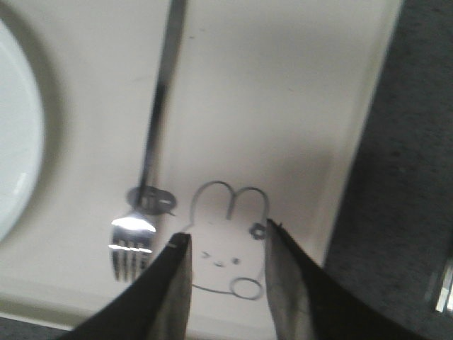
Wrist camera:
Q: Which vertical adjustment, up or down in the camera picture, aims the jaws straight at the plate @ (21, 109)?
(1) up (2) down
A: 1
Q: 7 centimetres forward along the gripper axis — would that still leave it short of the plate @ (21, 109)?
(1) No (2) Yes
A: 2
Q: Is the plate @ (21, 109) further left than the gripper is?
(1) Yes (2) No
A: 1
